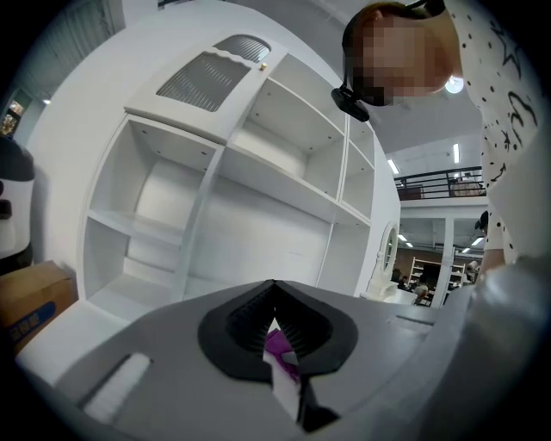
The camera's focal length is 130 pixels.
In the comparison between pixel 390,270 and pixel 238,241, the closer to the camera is pixel 238,241.
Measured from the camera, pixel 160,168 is 37.6 cm away.
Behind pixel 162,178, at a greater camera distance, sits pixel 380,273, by 75.4 cm.
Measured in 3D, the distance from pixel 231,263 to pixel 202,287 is 15.0 cm.
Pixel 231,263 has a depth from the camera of 51.8 cm.
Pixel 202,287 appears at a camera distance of 44.4 cm.
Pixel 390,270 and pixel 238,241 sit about 206.8 cm from each other.
